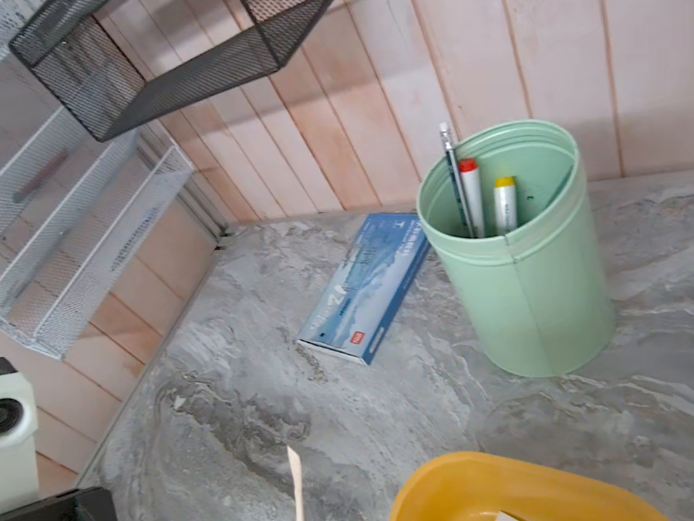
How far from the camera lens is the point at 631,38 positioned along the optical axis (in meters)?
0.422

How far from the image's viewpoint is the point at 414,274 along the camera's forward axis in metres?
0.540

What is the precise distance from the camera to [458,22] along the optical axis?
46.9 cm

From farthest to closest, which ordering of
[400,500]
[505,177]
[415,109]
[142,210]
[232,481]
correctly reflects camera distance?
[142,210], [415,109], [232,481], [505,177], [400,500]

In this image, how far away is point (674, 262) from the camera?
40.8 centimetres

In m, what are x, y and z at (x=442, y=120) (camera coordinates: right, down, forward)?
(0.102, -0.142, 0.549)

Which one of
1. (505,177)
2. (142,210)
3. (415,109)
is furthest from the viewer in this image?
(142,210)

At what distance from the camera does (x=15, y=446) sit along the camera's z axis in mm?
224

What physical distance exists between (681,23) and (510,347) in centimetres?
26.5

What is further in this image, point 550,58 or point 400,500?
point 550,58

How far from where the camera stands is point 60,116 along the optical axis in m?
0.622

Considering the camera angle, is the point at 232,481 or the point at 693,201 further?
the point at 232,481

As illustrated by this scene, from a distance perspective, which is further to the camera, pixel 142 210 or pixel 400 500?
pixel 142 210

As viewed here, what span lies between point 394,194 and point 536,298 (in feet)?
1.125

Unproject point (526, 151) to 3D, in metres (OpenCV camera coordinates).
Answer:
(0.130, -0.073, 0.370)

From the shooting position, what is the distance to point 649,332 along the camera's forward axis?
0.381 meters

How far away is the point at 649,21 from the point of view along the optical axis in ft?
1.346

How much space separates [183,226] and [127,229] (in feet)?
0.467

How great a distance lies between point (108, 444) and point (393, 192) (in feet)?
1.740

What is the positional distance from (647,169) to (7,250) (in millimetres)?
736

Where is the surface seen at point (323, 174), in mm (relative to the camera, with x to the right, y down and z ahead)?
(-37, -111, 685)

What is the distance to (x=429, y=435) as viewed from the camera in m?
0.414

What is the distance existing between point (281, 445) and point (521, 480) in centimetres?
26.1
